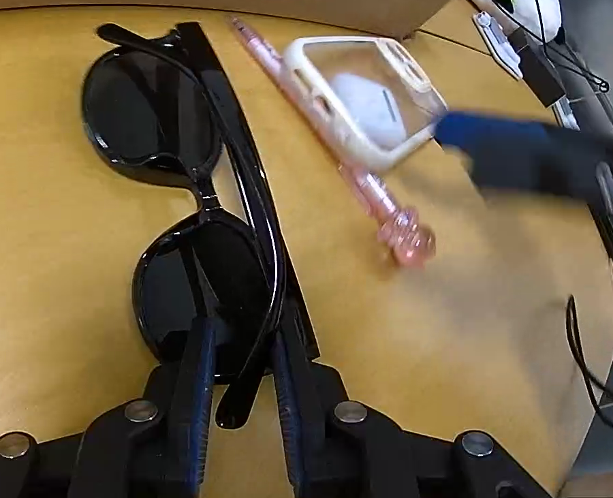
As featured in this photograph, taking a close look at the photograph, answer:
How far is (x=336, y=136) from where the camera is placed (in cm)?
18.7

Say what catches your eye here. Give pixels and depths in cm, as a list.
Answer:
- folded sunglasses [192,188]: 13.9 cm

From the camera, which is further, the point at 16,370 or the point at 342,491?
the point at 16,370

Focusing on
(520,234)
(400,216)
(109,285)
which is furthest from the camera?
(520,234)

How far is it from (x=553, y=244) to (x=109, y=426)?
0.378 metres

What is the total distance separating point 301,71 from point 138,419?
16.5 centimetres

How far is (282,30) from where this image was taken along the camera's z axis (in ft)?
0.719

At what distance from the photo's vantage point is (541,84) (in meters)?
0.527

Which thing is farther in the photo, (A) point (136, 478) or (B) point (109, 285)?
(B) point (109, 285)

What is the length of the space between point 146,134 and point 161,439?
0.339 feet

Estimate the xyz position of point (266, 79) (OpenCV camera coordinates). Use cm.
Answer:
(-1.8, -8.3, 19.4)

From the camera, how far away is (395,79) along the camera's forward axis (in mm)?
236

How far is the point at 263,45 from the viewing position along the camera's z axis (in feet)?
0.645

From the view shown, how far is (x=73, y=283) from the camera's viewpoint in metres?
0.112

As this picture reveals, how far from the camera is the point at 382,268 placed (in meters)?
0.190

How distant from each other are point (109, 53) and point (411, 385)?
187mm

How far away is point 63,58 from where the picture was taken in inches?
5.27

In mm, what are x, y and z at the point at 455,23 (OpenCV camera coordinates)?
(196, -271, 443)
